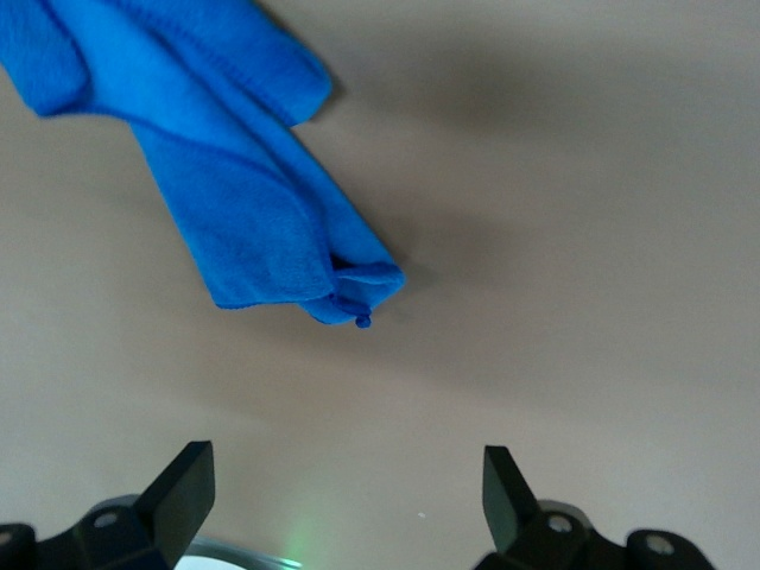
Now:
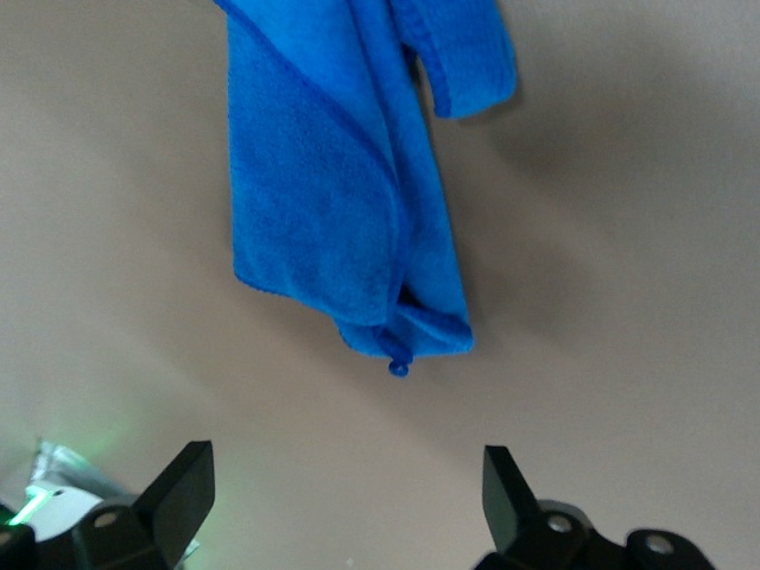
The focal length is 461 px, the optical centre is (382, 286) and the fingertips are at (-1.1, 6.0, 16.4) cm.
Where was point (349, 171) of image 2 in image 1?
[256, 191]
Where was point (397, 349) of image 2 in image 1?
[355, 307]
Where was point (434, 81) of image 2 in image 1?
[270, 106]
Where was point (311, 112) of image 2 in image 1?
[211, 162]
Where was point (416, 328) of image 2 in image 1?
[360, 284]
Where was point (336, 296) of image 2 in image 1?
[289, 284]
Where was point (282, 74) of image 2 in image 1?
[178, 145]
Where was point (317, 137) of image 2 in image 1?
[224, 177]
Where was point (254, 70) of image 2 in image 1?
[162, 151]
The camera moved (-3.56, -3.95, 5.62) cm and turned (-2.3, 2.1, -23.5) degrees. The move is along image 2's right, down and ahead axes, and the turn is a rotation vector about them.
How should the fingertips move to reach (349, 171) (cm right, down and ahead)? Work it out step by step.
In image 1: (256, 191)
Lens distortion: small
Corrected for the turn = (256, 191) rotated by (2.3, -2.1, 23.5) degrees = (290, 124)
Shift in x = 290 − 349 = -59 px
Pixels from centre = 290 − 382 = -92 px
Depth = (focal length × move right − pixels from centre × move ahead) / shift = (461 × (-3.56) − (-92) × 5.62) / (-59) = (-1641.16 − (-517.04)) / (-59) = -1124.12 / (-59) = 19.1 cm
Right of the camera = (x − centre x) × depth / focal length = (349 − 382) × 19.1 / 461 = -1.4 cm
Down from the camera = (y − centre y) × depth / focal length = (171 − 286) × 19.1 / 461 = -4.8 cm
Offset = (right, down, depth) − fingertips = (-1.4, -4.8, 19.1) − (-1.1, 6.0, 16.4) = (-0.3, -10.8, 2.7) cm
Between the fingers? no
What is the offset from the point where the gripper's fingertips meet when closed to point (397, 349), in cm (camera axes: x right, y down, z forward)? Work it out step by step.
In image 1: (355, 307)
Lens distortion: small
Corrected for the turn = (355, 307) rotated by (2.3, -2.1, 23.5) degrees = (336, 273)
Shift in y = 273 − 349 = -76 px
Pixels from centre = 273 − 286 = -13 px
Depth = (focal length × move down − pixels from centre × move ahead) / shift = (461 × (-3.95) − (-13) × 5.62) / (-76) = (-1820.95 − (-73.06)) / (-76) = -1747.89 / (-76) = 23.0 cm
Right of the camera = (x − centre x) × depth / focal length = (397 − 382) × 23.0 / 461 = 0.7 cm
Down from the camera = (y − centre y) × depth / focal length = (349 − 286) × 23.0 / 461 = 3.1 cm
Offset = (right, down, depth) − fingertips = (0.7, 3.1, 23.0) − (-1.1, 6.0, 16.4) = (1.8, -2.9, 6.6) cm
Between the fingers? no
